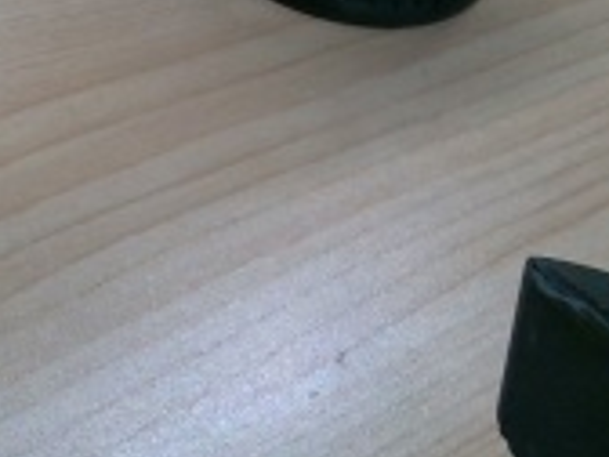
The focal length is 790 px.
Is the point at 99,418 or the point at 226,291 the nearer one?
the point at 99,418

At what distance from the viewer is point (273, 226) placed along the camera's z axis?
0.156 meters

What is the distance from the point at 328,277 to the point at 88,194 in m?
0.048

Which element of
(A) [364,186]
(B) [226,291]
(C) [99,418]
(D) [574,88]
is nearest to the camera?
(C) [99,418]

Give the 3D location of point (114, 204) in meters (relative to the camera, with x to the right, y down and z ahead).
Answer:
(-0.036, -0.005, 0.148)

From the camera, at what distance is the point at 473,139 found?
0.188 m

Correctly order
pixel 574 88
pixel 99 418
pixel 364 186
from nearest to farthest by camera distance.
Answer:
1. pixel 99 418
2. pixel 364 186
3. pixel 574 88

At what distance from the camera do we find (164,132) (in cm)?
16.4

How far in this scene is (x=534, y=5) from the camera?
22.8cm

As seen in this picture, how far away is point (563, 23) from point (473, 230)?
0.274ft

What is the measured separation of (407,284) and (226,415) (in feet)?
0.154

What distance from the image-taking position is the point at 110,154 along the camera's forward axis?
156 millimetres

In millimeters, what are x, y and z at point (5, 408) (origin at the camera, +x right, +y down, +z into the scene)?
(-47, 28, 117)

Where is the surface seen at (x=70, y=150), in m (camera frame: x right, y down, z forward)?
(-0.047, -0.016, 0.154)

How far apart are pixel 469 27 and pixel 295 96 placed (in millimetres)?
58

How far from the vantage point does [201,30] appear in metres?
0.187

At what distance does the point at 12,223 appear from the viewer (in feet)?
0.457

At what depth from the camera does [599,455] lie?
8.9cm

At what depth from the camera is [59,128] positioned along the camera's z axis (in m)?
0.156

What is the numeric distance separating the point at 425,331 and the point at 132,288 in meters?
0.055

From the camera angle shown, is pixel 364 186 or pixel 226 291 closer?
pixel 226 291

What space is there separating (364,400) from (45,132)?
8.1 cm

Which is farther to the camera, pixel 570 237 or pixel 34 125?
pixel 570 237
